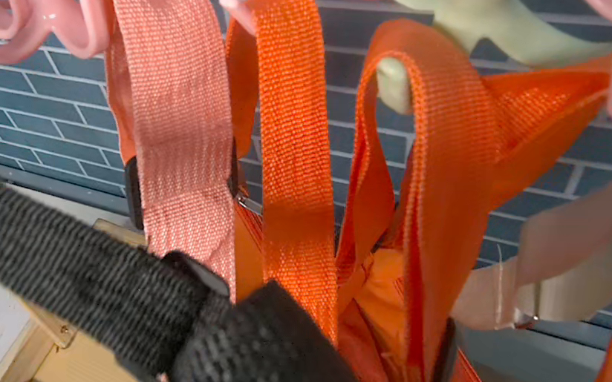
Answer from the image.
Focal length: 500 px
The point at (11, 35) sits 15.9 centimetres from the camera.
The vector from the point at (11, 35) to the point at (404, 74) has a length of 13.4 centimetres.
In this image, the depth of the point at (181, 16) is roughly 15.1 centimetres.
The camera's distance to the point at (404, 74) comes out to 15.5 centimetres.
